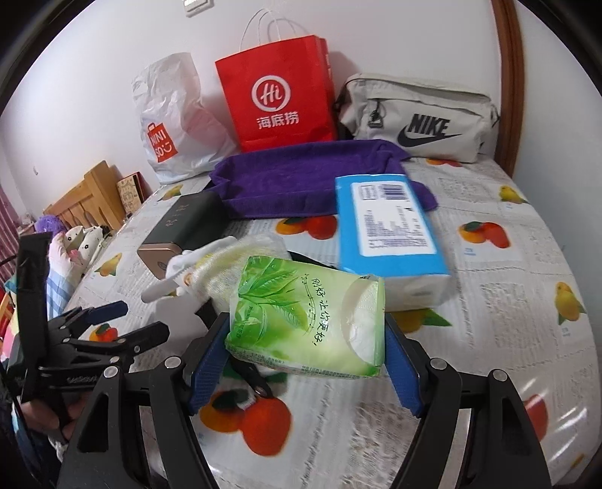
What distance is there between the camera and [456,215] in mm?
279

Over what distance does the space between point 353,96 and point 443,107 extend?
190 millimetres

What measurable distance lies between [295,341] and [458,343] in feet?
0.522

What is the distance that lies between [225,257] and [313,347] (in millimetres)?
110

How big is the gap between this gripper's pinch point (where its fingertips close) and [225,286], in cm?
7.4

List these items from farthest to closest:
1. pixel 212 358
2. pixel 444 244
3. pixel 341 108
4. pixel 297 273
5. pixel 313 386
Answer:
pixel 341 108 → pixel 444 244 → pixel 313 386 → pixel 297 273 → pixel 212 358

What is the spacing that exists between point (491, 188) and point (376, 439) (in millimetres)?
440

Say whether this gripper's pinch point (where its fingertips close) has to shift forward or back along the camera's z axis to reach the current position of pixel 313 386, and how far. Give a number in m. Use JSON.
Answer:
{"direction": "forward", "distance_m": 0.038}

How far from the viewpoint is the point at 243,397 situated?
6.53 inches

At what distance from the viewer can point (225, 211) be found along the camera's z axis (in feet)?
1.072

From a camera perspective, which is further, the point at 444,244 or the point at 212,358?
the point at 444,244

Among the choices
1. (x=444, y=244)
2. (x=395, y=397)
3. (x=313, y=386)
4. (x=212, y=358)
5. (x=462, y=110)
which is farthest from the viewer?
(x=462, y=110)

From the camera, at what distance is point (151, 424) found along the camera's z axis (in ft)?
0.469

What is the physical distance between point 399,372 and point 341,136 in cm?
53.2

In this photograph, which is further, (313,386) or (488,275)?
(488,275)

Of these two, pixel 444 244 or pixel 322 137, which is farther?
pixel 322 137

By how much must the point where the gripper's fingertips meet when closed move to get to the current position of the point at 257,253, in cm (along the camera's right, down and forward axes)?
(-4.0, -3.8, 5.1)

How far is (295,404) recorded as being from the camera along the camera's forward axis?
15.7 centimetres

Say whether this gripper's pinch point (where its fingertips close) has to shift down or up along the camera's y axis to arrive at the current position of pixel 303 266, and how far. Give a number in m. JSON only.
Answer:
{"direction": "up", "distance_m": 0.031}

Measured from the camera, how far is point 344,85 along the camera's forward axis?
15.77 inches

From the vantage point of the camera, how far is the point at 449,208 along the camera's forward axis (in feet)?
0.954

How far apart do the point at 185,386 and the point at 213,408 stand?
0.137 meters

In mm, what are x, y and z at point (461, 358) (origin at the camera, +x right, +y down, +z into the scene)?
(133, 88, 152)

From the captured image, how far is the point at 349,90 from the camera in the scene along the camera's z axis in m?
0.387

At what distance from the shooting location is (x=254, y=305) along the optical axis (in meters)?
0.106

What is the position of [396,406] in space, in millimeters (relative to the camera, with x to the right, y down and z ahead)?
(69, 116, 141)

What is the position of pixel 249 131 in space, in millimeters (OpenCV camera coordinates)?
(-133, -293, 475)
